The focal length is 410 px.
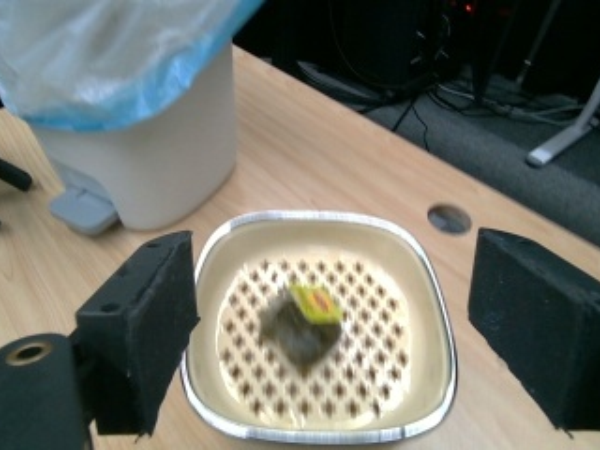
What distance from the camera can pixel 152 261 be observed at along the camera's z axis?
0.271 feet

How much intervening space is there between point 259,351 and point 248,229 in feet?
0.253

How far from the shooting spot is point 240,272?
0.259m

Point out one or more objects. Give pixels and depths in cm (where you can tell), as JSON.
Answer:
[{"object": "bin", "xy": [149, 160], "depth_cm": 36.5}, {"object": "container", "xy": [323, 430]}, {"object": "tea bag", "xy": [299, 329], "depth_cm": 22.6}]

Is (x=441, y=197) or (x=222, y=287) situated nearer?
(x=222, y=287)

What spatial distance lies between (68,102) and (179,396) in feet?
0.773

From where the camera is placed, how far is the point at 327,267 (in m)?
0.275

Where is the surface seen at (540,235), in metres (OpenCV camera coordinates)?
(0.266, 0.011, 0.450)

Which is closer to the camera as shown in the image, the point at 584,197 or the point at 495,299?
the point at 495,299

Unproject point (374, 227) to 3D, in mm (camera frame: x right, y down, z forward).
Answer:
(49, 2, 271)

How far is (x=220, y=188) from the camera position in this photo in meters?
0.479

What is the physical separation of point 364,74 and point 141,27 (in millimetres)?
1797

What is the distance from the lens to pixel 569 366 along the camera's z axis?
70 mm

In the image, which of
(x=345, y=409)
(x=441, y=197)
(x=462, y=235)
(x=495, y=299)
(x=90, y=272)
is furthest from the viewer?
(x=441, y=197)

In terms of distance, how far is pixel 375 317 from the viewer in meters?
0.249

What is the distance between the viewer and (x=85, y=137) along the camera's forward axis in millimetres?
334

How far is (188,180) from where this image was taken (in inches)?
16.36

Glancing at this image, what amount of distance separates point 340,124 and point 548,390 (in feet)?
1.762
